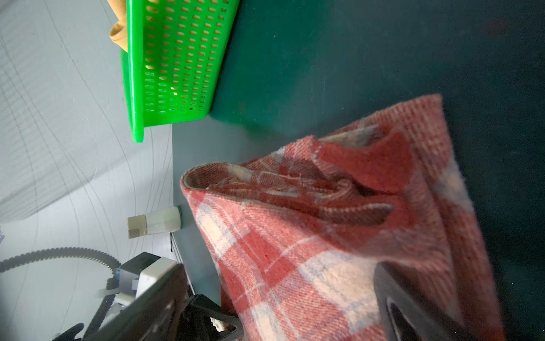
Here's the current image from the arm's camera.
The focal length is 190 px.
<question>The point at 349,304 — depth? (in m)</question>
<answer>0.104m.</answer>
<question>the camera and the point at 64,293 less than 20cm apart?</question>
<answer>No.</answer>
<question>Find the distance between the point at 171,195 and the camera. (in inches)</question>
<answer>24.4in.</answer>
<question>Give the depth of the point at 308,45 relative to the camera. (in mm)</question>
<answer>143mm.</answer>
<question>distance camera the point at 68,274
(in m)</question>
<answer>0.530m.</answer>
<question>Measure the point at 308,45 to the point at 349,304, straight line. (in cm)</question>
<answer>16.0cm.</answer>
